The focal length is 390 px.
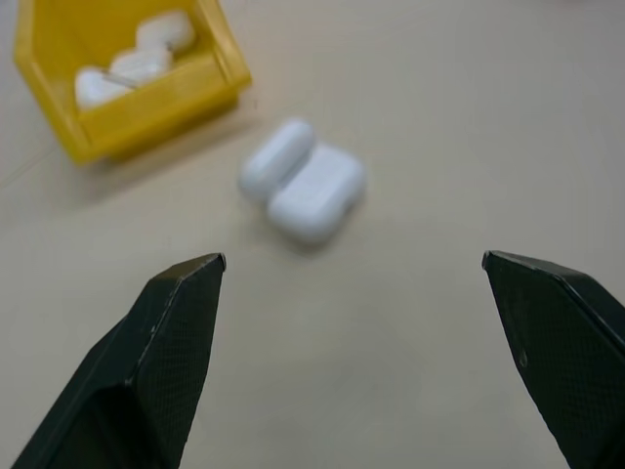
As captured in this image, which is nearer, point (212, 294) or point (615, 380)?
point (615, 380)

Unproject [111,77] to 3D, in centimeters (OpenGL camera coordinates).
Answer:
(-12.9, 10.3, -24.3)

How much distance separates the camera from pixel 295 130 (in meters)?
0.20

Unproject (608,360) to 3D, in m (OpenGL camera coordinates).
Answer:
(0.048, -0.020, -0.060)

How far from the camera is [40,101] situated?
0.696ft

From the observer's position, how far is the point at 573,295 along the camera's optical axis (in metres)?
0.07

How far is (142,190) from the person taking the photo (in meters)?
0.24

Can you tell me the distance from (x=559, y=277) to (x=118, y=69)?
0.912 feet

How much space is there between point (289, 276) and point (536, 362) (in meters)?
0.11

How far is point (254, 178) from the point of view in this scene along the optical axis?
0.19 meters

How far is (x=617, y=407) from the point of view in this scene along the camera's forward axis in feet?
0.19

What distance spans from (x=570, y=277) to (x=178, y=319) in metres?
0.07

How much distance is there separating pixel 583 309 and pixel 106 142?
0.24 meters

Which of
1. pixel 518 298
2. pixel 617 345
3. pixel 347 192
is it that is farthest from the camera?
pixel 347 192

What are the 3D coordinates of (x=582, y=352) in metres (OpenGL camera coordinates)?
(0.047, -0.020, -0.066)

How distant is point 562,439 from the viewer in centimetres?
7.0

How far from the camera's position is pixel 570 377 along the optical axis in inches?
2.69

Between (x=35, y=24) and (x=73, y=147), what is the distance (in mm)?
85

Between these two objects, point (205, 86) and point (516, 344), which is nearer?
point (516, 344)

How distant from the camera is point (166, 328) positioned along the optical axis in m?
0.07

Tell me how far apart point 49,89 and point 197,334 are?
20.9 cm

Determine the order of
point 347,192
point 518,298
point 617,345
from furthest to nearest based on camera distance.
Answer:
point 347,192 > point 518,298 > point 617,345
